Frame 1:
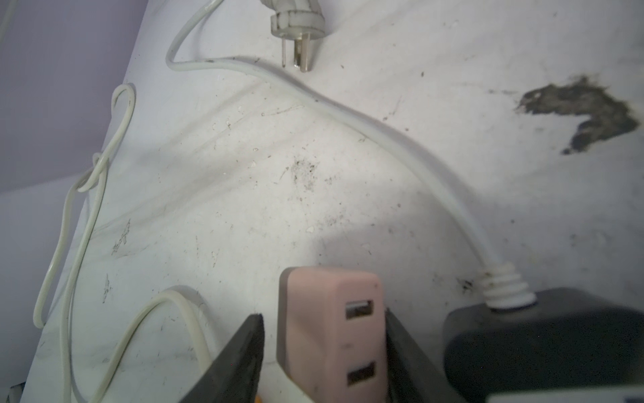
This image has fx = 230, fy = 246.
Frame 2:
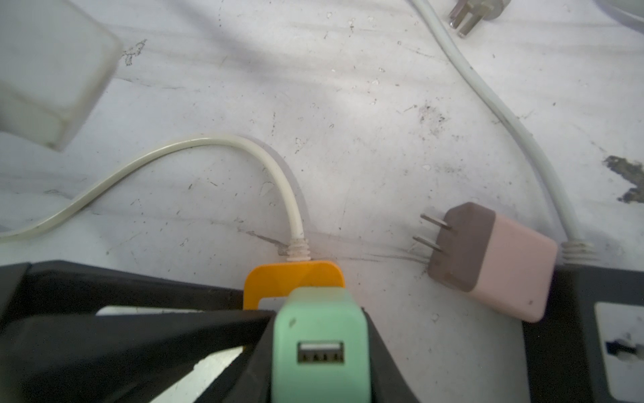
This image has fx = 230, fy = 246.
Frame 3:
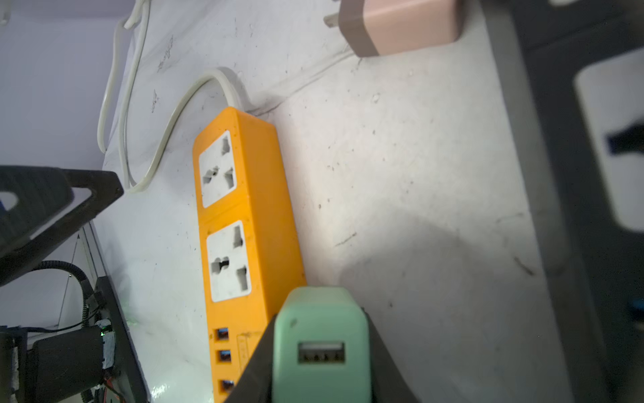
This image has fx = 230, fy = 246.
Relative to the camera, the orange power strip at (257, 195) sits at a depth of 12 cm.
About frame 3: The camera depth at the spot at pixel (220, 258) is 12 cm.
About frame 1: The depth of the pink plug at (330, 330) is 7 cm.
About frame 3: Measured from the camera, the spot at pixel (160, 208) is 24 cm away.
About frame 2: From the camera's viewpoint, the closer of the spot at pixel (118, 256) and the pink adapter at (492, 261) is the pink adapter at (492, 261).
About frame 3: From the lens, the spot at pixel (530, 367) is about 7 cm away.
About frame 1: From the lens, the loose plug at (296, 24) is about 13 cm away.
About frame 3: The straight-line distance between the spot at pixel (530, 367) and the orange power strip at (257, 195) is 12 cm.
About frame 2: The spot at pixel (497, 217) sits 11 cm from the camera.
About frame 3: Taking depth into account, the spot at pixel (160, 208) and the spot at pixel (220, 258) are 17 cm apart.
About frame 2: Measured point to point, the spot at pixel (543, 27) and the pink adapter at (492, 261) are 18 cm apart.
